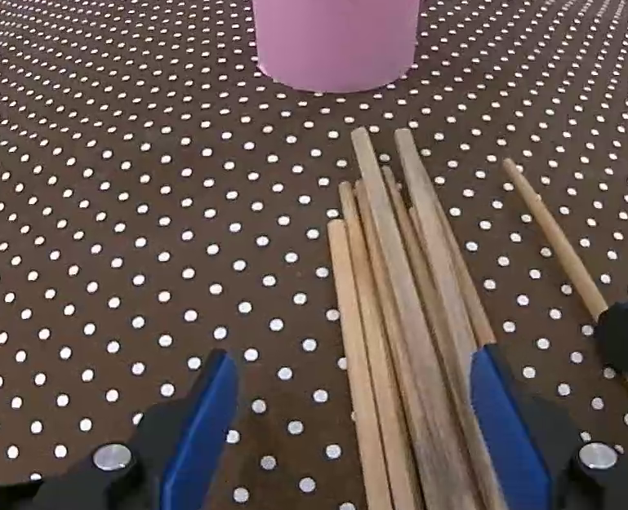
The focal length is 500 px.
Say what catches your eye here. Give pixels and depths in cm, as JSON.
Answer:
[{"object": "brown polka-dot tablecloth", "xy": [19, 217], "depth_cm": 16.6}]

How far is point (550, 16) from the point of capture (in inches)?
9.99

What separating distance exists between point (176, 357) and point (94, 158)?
9.6 centimetres

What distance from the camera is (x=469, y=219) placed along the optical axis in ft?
0.519

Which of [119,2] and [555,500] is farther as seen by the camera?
[119,2]

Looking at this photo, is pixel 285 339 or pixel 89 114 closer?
pixel 285 339

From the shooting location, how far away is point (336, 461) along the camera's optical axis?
0.114 meters

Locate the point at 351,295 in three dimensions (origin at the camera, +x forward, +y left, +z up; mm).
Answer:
(141, -10, -11)

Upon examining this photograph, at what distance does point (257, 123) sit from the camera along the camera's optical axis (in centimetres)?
19.1

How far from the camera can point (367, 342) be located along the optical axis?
5.18 inches

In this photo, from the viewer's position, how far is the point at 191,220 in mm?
162

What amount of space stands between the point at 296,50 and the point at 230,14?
0.088 metres

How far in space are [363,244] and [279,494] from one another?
7.8 centimetres

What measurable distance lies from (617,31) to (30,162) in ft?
1.083

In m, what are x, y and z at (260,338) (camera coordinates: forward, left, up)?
(0.135, 0.015, -0.023)

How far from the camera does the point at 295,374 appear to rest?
129mm

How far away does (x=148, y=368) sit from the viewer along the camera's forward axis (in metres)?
0.130

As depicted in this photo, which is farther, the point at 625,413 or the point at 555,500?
the point at 625,413
